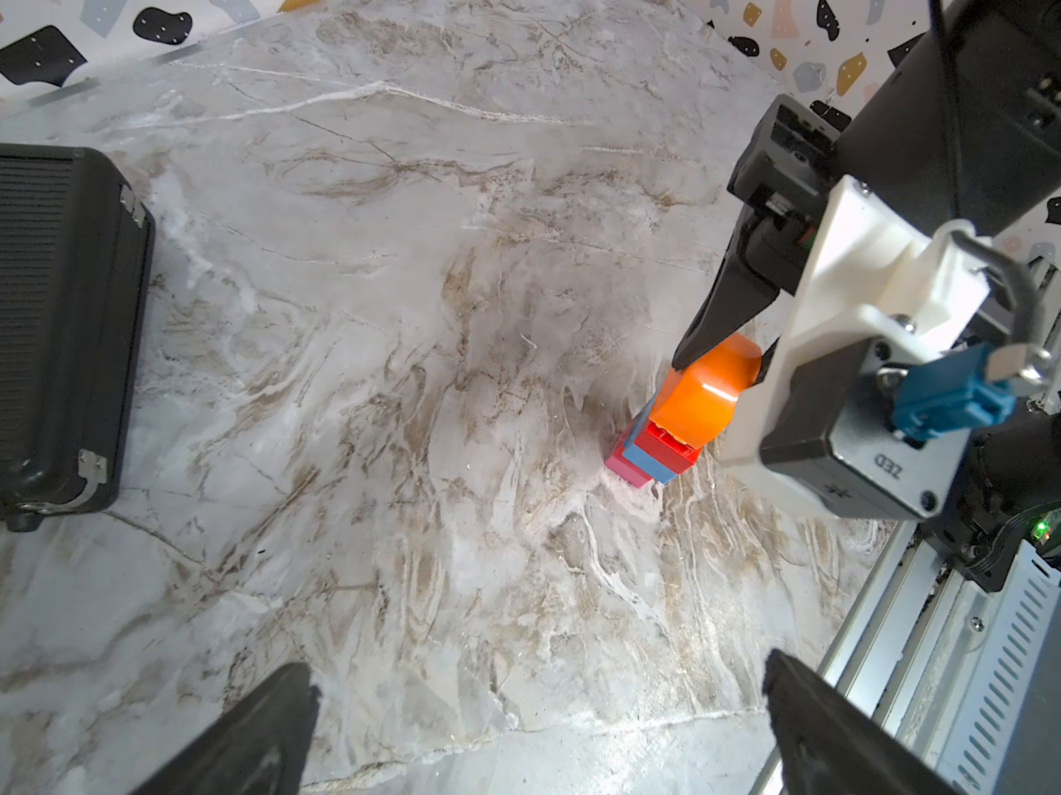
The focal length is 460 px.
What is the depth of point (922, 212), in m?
0.13
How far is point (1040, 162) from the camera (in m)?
0.12
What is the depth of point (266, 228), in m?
0.36
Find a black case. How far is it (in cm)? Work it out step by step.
Pixel: (24, 227)
Edges: (24, 146), (24, 529)
Size in pixels = 529 - 146 = 383 px
Physical size ≈ 21.0 cm
Distance from the camera = focal length × physical size / size in pixels = 460 × 21.0 / 383 = 25.2 cm
